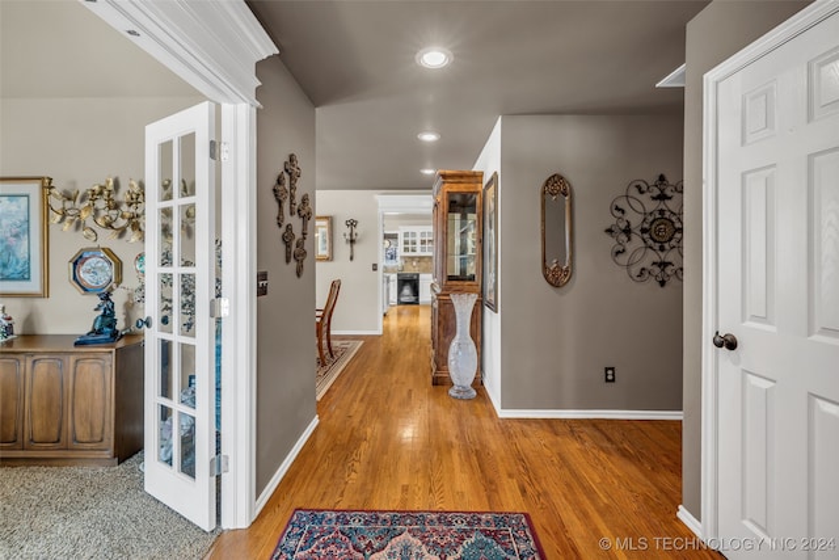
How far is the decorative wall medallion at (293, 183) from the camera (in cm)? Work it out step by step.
Endpoints: (289, 153), (296, 213)
Real size ≈ 36.8 cm
Size in pixels = sqrt((296 - 289)^2 + (213 - 153)^2) = 60 px
Focal length ≈ 400 px
Depth = focal length * real size / size in pixels = 400 * 36.8 / 60 = 245.3 cm
